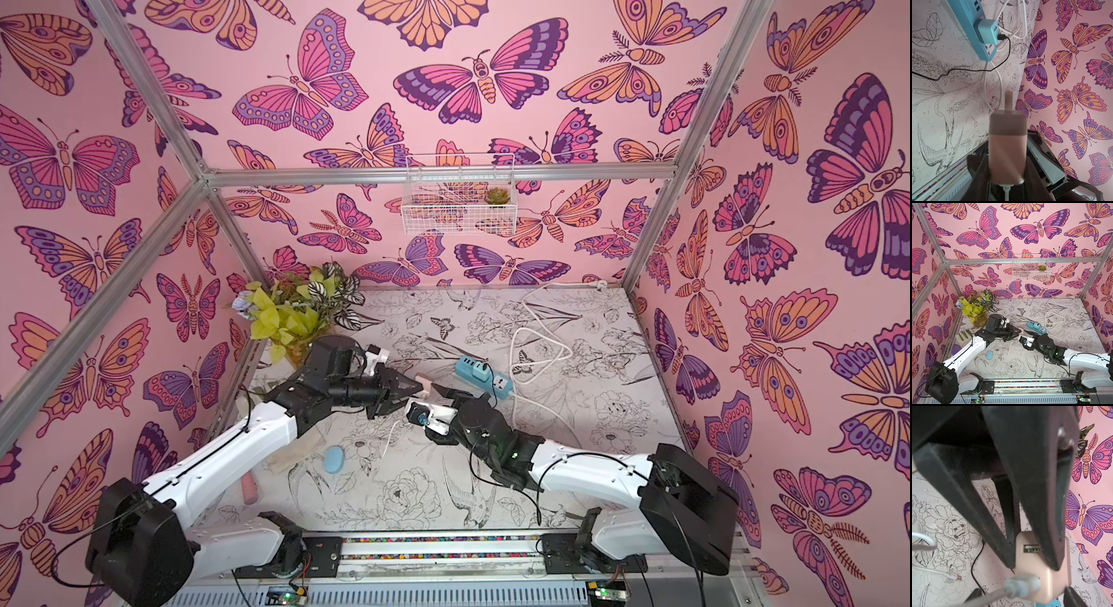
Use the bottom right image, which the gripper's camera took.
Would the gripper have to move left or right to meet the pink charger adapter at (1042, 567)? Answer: My answer: right.
